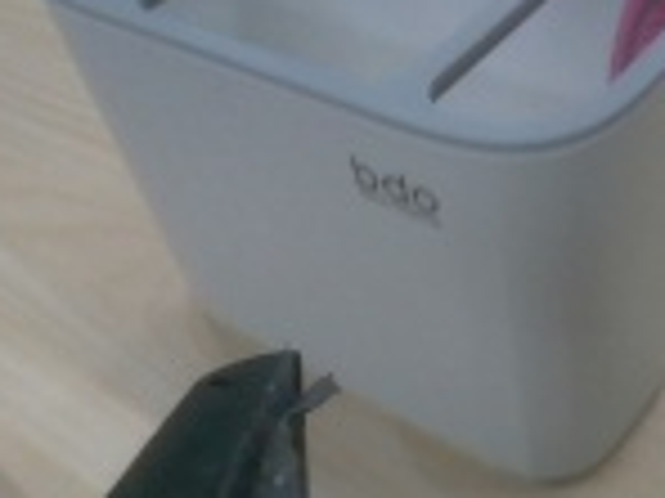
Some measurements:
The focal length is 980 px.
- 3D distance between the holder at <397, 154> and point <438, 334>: 52 millimeters
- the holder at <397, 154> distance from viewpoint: 178 millimeters
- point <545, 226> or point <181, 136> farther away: Point <181, 136>
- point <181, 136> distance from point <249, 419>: 153 millimeters
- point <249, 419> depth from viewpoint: 85 millimeters
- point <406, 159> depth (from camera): 177 millimeters
